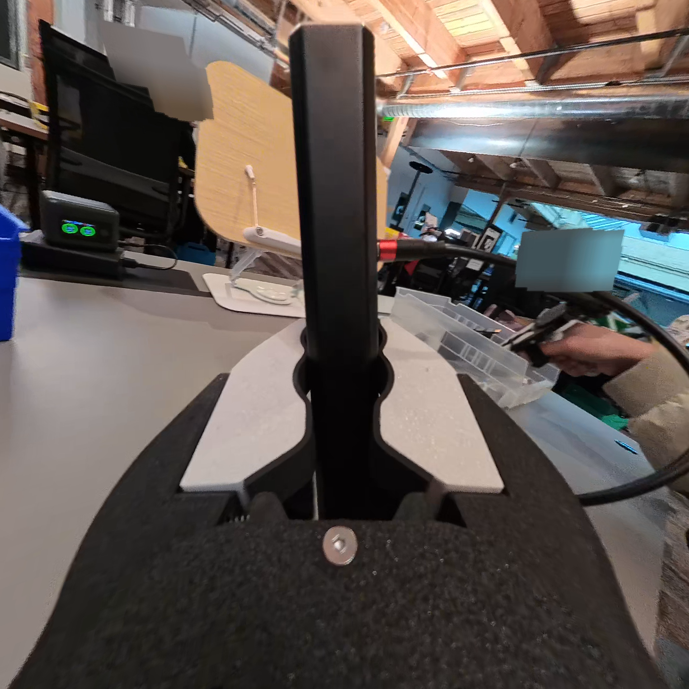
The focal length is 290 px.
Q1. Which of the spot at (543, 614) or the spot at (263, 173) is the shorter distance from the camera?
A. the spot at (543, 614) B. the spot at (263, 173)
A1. A.

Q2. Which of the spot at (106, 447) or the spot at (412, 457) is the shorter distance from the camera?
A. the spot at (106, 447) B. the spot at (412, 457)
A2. B.

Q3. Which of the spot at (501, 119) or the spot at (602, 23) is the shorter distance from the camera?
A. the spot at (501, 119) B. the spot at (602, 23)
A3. B.

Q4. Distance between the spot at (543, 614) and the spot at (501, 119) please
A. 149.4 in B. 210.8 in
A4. B.

